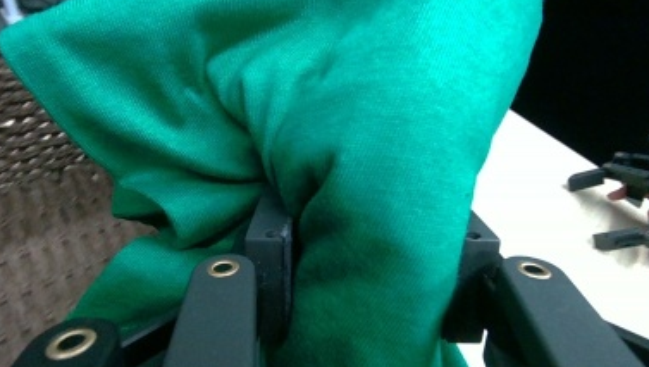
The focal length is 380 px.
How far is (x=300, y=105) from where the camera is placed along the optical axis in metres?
0.078

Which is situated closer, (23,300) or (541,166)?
(23,300)

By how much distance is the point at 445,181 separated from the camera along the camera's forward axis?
2.50 inches

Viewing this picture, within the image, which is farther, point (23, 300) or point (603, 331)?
point (23, 300)

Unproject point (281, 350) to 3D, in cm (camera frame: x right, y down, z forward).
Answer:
(-0.9, 3.6, 8.0)

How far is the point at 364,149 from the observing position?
6.4 centimetres

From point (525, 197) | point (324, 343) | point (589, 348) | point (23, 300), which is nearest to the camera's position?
point (589, 348)

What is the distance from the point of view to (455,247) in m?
0.067

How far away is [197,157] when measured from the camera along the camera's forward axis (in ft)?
0.300

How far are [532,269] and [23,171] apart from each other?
0.348m

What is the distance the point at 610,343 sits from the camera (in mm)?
52

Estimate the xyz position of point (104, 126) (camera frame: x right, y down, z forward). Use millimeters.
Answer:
(-52, -13, 87)

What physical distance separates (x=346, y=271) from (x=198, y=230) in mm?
44

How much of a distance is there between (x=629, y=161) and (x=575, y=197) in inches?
2.80

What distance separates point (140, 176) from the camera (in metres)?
0.093

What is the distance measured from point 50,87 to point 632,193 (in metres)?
0.584

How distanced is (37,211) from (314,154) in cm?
30.1

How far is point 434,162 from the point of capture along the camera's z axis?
0.206ft

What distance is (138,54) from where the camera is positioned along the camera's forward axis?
0.083 m

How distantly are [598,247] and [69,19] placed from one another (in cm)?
51.1

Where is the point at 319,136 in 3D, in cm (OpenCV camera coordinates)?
(-0.1, -0.9, 7.1)

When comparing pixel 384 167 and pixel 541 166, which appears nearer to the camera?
pixel 384 167

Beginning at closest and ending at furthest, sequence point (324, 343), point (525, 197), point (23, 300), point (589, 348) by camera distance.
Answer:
point (589, 348) < point (324, 343) < point (23, 300) < point (525, 197)
